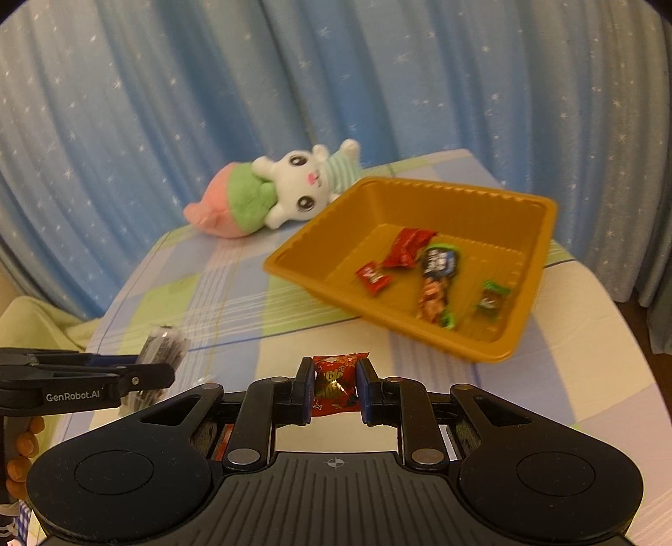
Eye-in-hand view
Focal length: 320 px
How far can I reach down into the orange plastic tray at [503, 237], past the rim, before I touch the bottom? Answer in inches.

2.6 inches

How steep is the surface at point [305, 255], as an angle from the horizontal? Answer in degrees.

75 deg

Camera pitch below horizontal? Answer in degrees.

38 deg

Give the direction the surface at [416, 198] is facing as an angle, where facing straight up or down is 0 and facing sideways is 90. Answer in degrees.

77 deg

